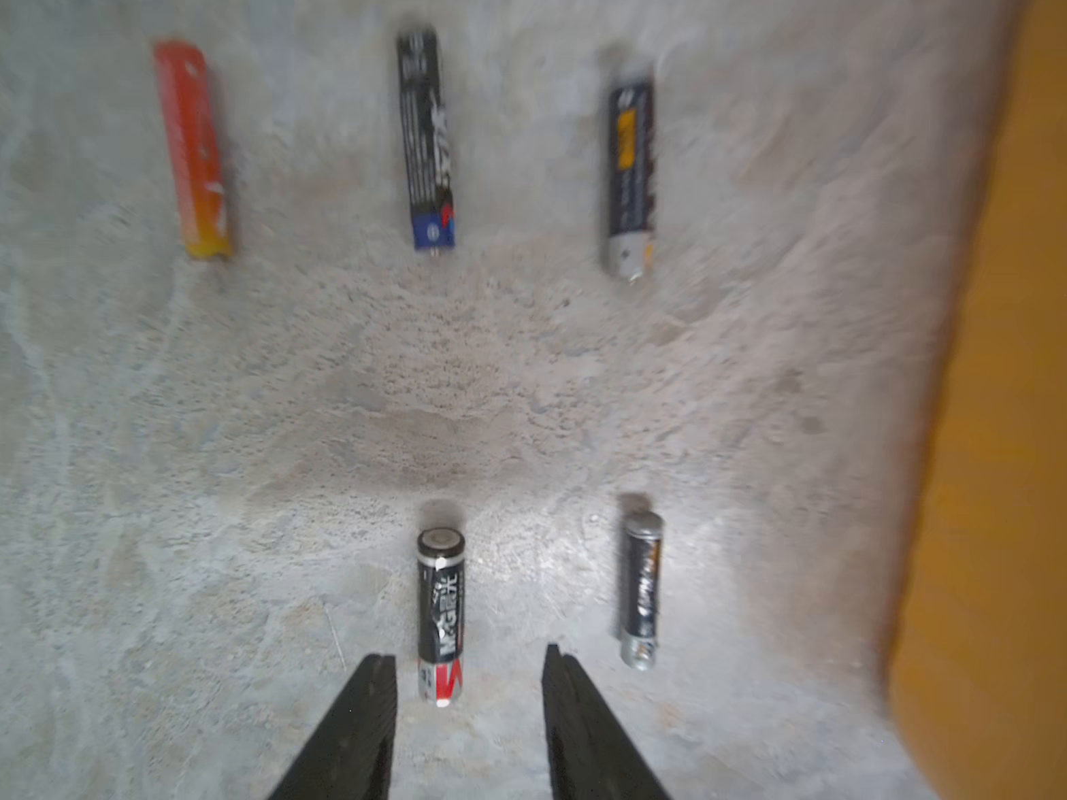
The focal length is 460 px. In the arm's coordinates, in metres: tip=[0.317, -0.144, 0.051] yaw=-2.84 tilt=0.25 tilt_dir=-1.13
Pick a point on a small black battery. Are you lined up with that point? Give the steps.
Small black battery: at (442, 583)
Where the gripper would land: (479, 562)
Offset right in the image ≈ -0.010 m
Offset up in the image ≈ 0.001 m
Image right, in the arm's axes = (cos(yaw), sin(yaw)) = (cos(-2.84), sin(-2.84)) = (-0.955, -0.297)
Image up, in the arm's axes = (-sin(yaw), cos(yaw)) = (0.297, -0.955)
Move = offset right * image right + offset up * image up = -0.010 * (-0.955, -0.297) + 0.001 * (0.297, -0.955) = (0.010, 0.002) m
Target = tip + move = (0.317, -0.144) + (0.010, 0.002) = (0.327, -0.142) m
Length of the move = sqrt(0.010^2 + 0.002^2) = 0.010 m
Lined up (within 0.02 m)? 0.010 < 0.02, so yes
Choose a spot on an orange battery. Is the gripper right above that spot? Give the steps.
Orange battery: at (179, 61)
Where the gripper would land: (479, 562)
Offset right in the image ≈ -0.067 m
Offset up in the image ≈ 0.119 m
Image right, in the arm's axes = (cos(yaw), sin(yaw)) = (cos(-2.84), sin(-2.84)) = (-0.955, -0.297)
Image up, in the arm's axes = (-sin(yaw), cos(yaw)) = (0.297, -0.955)
Move = offset right * image right + offset up * image up = -0.067 * (-0.955, -0.297) + 0.119 * (0.297, -0.955) = (0.099, -0.094) m
Target = tip + move = (0.317, -0.144) + (0.099, -0.094) = (0.416, -0.238) m
Length of the move = sqrt(0.099^2 + (-0.094)^2) = 0.137 m
Lined up (within 0.02 m)? 0.137 >= 0.02, so no
